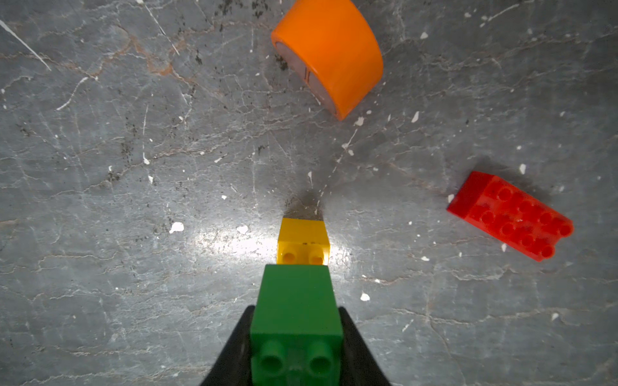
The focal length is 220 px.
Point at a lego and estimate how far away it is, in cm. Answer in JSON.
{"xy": [505, 212], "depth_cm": 14.2}
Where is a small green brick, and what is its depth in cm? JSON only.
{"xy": [297, 333], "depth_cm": 7.3}
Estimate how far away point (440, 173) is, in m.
0.156
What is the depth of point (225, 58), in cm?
14.1
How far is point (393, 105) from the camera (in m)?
0.146
